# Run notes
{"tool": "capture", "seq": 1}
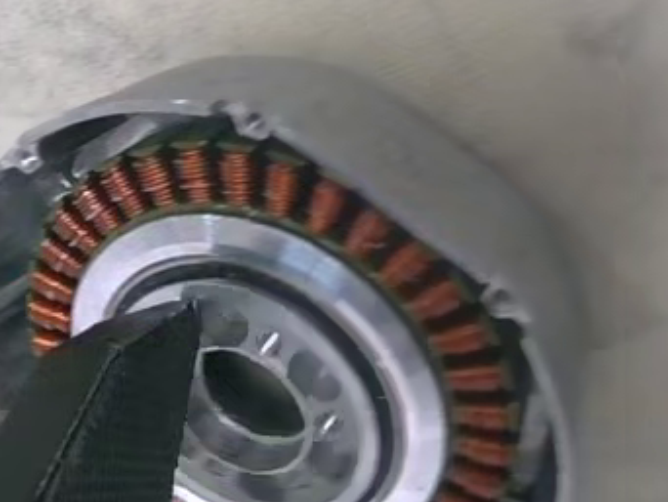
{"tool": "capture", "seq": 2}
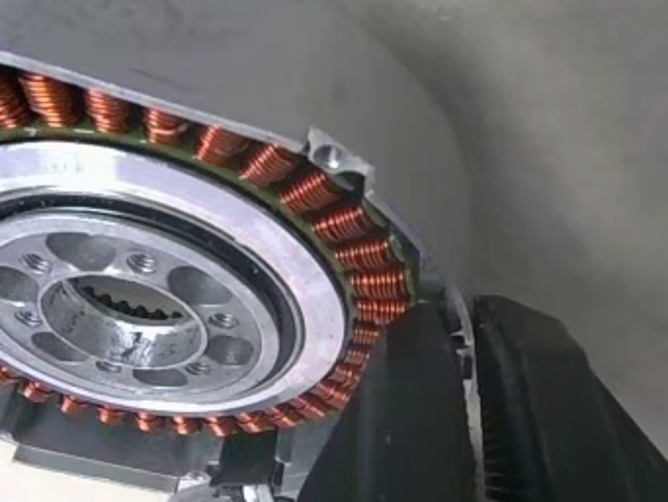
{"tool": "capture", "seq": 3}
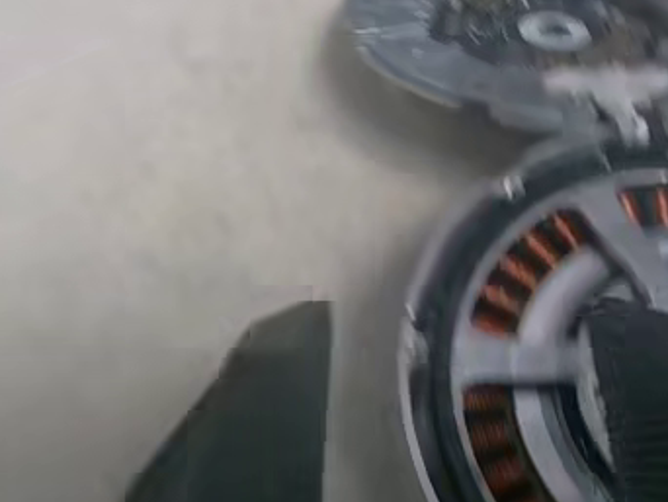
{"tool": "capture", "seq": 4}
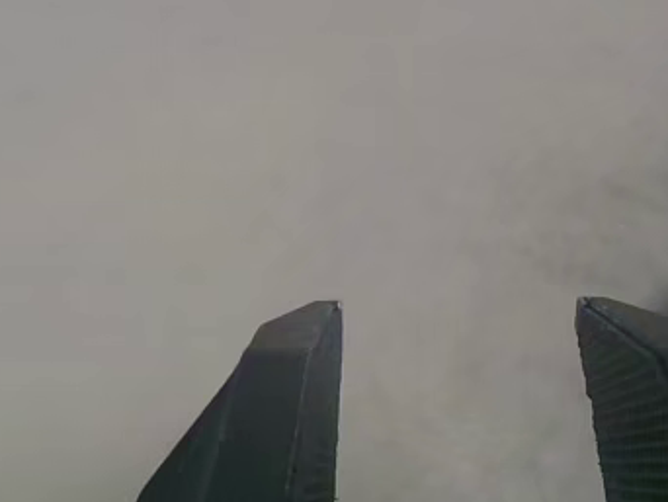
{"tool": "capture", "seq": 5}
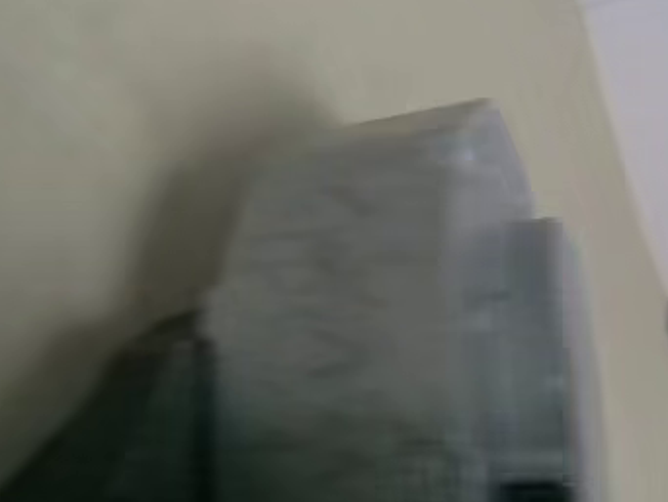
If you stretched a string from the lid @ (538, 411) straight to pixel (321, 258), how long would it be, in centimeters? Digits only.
2.9
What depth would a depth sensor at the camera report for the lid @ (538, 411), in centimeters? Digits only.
7.9
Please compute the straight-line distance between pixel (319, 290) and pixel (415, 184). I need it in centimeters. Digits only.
1.7
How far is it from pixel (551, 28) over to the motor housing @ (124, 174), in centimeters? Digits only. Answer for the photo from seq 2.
5.8
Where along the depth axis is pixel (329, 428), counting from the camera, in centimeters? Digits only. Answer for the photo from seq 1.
10.2
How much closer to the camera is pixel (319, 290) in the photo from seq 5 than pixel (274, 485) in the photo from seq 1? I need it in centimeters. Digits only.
2.4
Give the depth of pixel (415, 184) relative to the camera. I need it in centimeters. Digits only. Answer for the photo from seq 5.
9.1
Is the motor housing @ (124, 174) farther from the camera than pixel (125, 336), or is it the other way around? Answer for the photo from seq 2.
pixel (125, 336)
